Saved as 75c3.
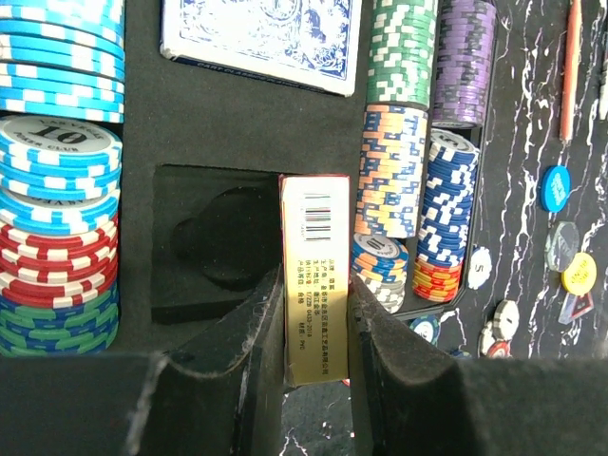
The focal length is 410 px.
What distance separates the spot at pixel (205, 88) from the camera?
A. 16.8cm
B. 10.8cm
A
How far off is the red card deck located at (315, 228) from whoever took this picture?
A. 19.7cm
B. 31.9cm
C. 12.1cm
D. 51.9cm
C
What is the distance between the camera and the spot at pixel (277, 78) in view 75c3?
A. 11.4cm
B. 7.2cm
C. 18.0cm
C
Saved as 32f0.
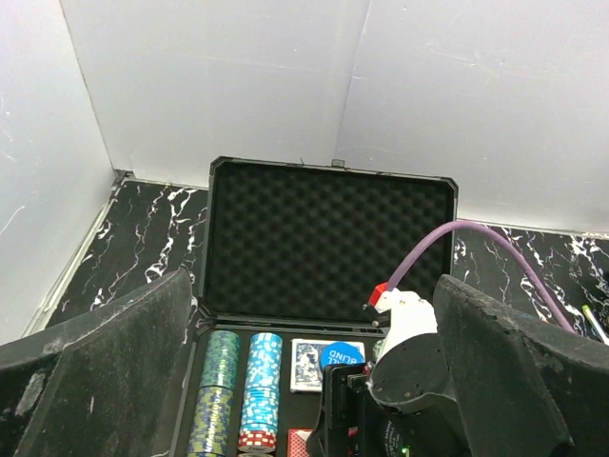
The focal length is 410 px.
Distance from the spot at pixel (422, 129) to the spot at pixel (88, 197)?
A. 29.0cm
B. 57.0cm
B
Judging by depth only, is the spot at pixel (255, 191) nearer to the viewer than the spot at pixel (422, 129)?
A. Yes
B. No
A
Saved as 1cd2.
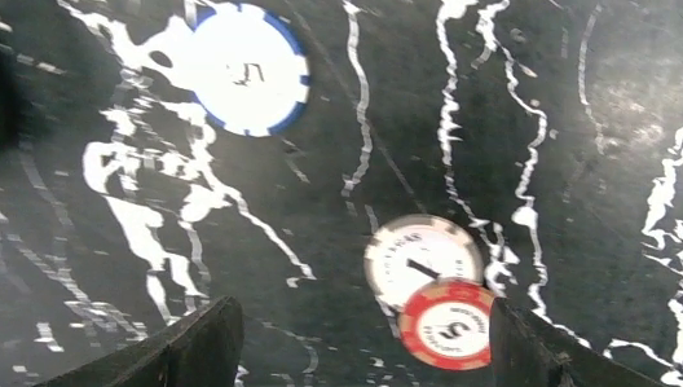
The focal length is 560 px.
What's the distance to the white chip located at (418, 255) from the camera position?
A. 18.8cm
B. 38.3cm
A
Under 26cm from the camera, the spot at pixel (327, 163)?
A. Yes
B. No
A
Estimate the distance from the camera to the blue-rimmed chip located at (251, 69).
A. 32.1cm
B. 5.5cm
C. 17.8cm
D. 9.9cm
C
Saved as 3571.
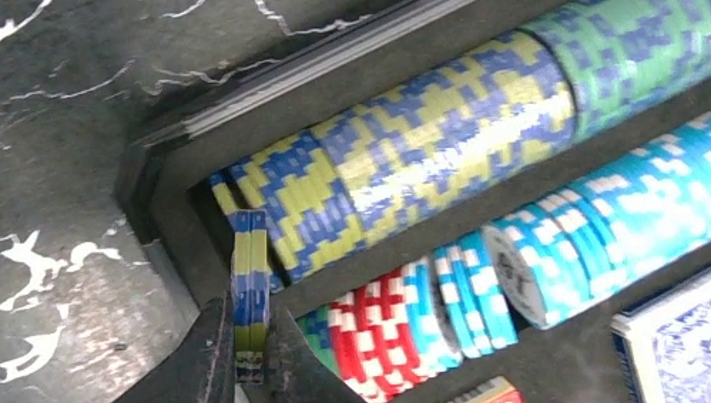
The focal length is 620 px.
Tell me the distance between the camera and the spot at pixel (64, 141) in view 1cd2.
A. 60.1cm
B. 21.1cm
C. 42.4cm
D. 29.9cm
B
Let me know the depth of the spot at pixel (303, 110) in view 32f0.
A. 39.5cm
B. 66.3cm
B
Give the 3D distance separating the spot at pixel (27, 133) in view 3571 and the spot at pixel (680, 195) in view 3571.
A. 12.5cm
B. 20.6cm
B
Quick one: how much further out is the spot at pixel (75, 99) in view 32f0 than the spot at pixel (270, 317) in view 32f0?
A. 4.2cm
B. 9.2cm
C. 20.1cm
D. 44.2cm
B
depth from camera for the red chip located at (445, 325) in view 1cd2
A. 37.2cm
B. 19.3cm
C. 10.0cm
B
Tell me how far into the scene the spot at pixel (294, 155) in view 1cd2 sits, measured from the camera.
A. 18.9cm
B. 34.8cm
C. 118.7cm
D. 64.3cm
A
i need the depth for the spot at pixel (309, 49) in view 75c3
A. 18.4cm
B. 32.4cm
A
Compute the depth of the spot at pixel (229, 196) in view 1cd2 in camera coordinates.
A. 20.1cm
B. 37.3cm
A
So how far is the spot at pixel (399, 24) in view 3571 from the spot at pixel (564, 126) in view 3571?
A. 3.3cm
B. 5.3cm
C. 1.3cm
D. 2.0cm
B
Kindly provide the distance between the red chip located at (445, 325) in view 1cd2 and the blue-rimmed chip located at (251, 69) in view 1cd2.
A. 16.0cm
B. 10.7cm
B
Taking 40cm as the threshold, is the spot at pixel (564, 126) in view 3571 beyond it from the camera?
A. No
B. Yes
A
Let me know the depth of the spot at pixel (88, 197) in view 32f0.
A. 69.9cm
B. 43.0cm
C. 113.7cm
A
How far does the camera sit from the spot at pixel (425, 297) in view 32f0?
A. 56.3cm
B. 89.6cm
A
